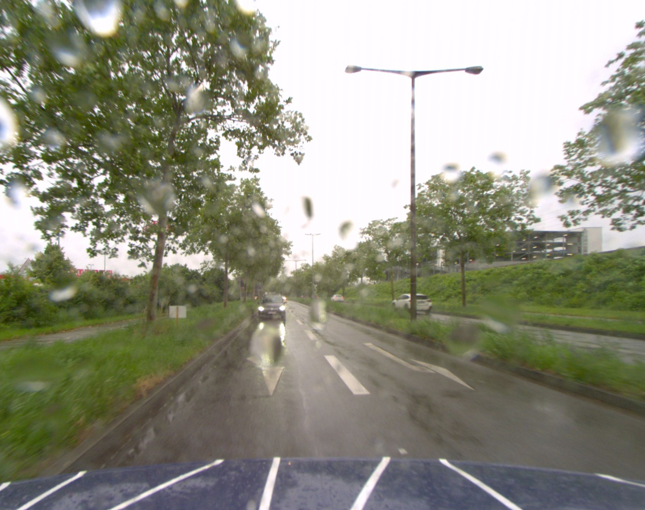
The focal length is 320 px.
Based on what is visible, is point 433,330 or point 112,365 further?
point 433,330

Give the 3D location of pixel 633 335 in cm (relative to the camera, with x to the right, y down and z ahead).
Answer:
(1070, 294, 1273)

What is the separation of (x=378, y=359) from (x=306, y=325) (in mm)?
8715

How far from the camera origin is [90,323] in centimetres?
1521

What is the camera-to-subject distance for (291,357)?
8.19 m

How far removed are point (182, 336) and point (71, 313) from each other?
1260 centimetres

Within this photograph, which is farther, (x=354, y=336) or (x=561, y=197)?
(x=561, y=197)

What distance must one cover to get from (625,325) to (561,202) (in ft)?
19.5

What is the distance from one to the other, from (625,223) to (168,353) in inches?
729

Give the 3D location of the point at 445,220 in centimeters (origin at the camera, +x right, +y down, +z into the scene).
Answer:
(830, -225, 2461)

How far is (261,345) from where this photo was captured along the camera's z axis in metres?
10.3

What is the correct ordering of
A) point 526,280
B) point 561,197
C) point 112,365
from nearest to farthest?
point 112,365
point 561,197
point 526,280

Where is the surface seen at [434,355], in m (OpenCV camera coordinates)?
(2.90, 2.68, 8.82)

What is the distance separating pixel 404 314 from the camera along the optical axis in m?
15.8

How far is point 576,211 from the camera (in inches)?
654

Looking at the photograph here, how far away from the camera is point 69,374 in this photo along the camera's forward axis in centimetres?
399

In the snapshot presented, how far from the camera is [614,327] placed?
1439cm

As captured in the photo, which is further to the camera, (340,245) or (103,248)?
(340,245)

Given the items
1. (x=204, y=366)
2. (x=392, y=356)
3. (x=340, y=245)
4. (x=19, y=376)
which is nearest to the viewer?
(x=19, y=376)

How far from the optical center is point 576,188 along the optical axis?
1641cm

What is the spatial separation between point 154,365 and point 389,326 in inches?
369

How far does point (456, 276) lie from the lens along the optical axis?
6198cm

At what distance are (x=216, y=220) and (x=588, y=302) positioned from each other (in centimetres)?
3043
